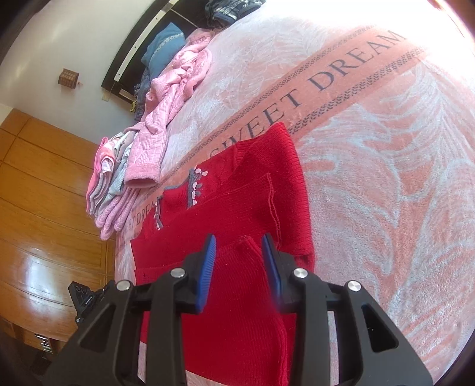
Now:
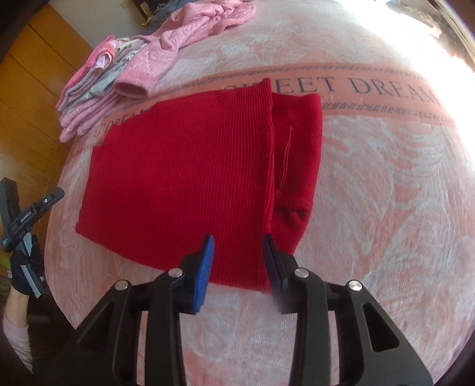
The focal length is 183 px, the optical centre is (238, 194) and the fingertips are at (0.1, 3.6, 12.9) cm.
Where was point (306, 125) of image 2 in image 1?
[279, 163]
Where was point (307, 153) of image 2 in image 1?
[289, 194]
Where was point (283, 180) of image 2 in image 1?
[278, 230]
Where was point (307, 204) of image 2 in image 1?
[304, 248]
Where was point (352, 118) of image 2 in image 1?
[326, 125]
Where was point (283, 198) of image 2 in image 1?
[282, 250]
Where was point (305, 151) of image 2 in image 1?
[286, 192]
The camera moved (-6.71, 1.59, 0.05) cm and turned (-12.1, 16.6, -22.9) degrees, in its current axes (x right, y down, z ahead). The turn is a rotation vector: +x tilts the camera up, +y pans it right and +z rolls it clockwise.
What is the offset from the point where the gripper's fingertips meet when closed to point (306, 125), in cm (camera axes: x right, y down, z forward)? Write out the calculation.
Match in image 1: (279, 163)
Lens distortion: too large to triangulate
Depth by eye ≈ 18.2 cm
Right of the camera ≈ 7.5 cm
Down from the camera ≈ -7.7 cm
Offset = (right, down, depth) - fingertips = (7.5, -7.7, 18.2) - (0.1, 3.6, 12.9) = (7.4, -11.3, 5.3) cm
Between the fingers? no
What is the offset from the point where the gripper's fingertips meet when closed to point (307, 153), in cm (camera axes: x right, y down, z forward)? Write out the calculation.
Match in image 1: (289, 194)
Lens distortion: small
Without the rotation = (289, 194) rotated by (12.1, -16.6, 22.9) degrees = (240, 165)
Parallax in x = 240 - 307 = -67 px
Pixels from centre = 240 - 238 = 2 px
Depth = (focal length · move right - pixels from centre · move ahead) / parallax = (183 · (-6.71) - 2 · 0.05) / (-67) = (-1227.93 - 0.1) / (-67) = -1228.03 / (-67) = 18.3 cm
Right of the camera ≈ 7.4 cm
Down from the camera ≈ -4.5 cm
Offset = (right, down, depth) - fingertips = (7.4, -4.5, 18.3) - (0.1, 3.6, 12.9) = (7.3, -8.1, 5.4) cm
Between the fingers? no
